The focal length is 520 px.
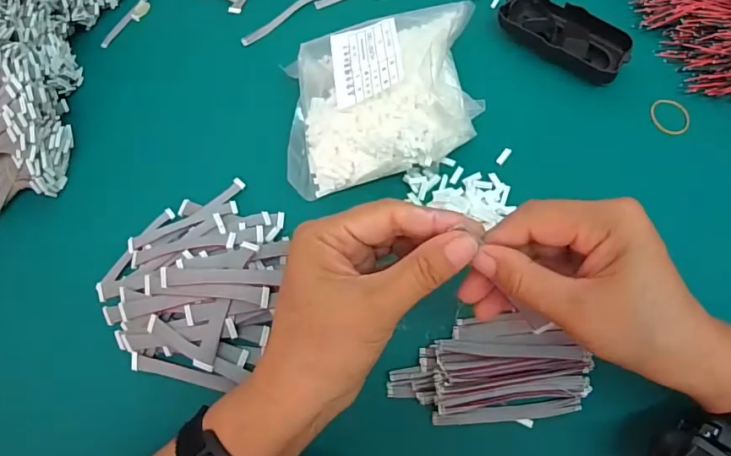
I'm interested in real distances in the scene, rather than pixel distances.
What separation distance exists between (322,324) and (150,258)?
184 millimetres

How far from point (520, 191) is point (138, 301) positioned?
10.76 inches

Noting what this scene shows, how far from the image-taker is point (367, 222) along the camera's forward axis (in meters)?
0.24

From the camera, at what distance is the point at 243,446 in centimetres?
22.6

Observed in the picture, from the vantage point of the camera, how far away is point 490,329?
30.3cm

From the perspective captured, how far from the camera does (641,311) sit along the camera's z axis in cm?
19.8

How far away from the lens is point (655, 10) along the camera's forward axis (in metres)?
0.37

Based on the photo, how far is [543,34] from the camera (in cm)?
37.5

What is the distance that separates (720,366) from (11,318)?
0.49 meters

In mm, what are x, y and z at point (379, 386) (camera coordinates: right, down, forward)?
(6, 97, 309)

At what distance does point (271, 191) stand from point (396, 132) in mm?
104

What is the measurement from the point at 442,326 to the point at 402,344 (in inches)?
1.10

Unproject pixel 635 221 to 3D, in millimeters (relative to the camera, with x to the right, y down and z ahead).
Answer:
(115, -1, 202)

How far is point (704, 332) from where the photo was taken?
0.20 meters

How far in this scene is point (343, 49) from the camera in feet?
1.17

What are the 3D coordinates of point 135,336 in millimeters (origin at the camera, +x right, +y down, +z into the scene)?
(-161, 78, 332)

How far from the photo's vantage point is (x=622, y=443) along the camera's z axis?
0.26 metres

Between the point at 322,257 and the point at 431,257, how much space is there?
49 mm
